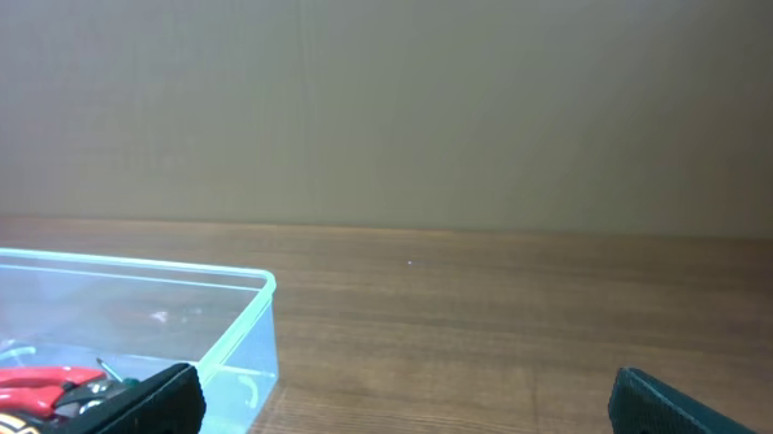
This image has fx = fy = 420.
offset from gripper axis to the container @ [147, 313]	left 0.230 m, then down 0.146 m
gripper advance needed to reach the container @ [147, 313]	0.231 m
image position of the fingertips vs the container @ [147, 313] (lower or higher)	lower
